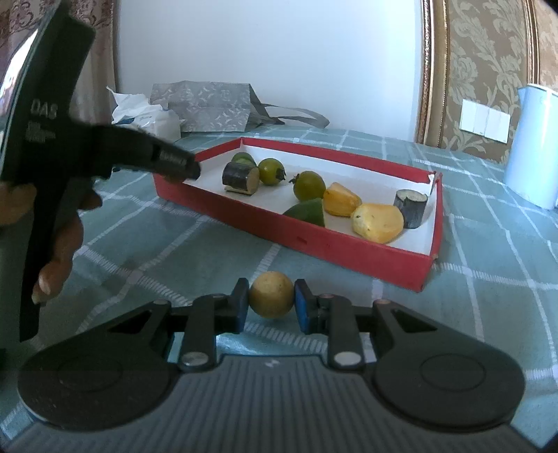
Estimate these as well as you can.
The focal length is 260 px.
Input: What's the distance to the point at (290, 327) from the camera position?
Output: 15.3cm
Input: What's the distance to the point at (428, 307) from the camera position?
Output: 15.8cm
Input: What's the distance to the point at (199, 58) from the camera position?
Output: 79.6cm
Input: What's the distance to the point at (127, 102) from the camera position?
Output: 47.5cm
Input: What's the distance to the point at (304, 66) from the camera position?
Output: 70.5cm
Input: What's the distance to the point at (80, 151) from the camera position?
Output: 10.0cm
